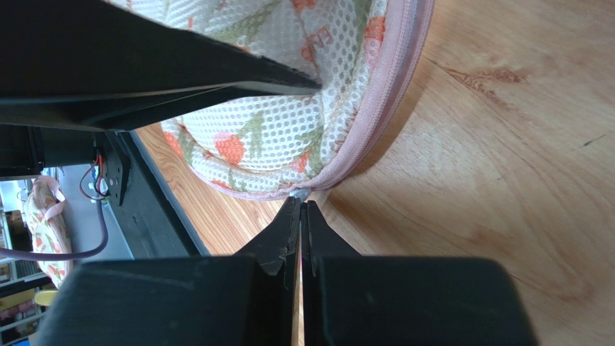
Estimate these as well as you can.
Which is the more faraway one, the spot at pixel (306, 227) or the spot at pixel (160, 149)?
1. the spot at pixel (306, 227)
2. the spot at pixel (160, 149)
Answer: 2. the spot at pixel (160, 149)
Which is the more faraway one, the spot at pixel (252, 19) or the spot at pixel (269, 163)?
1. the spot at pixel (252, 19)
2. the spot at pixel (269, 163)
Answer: 2. the spot at pixel (269, 163)
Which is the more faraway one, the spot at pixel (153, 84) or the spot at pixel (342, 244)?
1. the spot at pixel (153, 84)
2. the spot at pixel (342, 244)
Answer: 2. the spot at pixel (342, 244)
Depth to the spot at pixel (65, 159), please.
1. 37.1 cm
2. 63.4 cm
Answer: 1. 37.1 cm
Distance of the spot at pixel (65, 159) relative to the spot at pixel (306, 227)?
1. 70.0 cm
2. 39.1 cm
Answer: 2. 39.1 cm
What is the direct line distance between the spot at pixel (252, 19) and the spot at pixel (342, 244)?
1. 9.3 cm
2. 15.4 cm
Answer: 1. 9.3 cm
